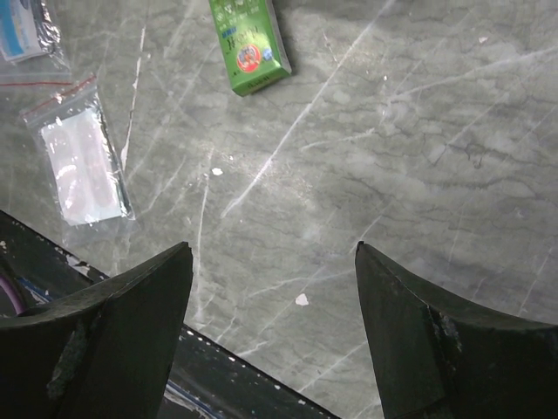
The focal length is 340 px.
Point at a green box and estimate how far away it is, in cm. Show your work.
Position in the image: (248, 44)
Edge pixels: (221, 49), (280, 34)
Size in the image = sqrt((280 - 221)^2 + (49 - 34)^2) = 61 px
Physical size ≈ 3.5 cm
Depth = focal length * physical size / size in the image = 340 * 3.5 / 61 = 19.5 cm
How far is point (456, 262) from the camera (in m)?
0.191
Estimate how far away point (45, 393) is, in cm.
6.3
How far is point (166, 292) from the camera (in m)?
0.117
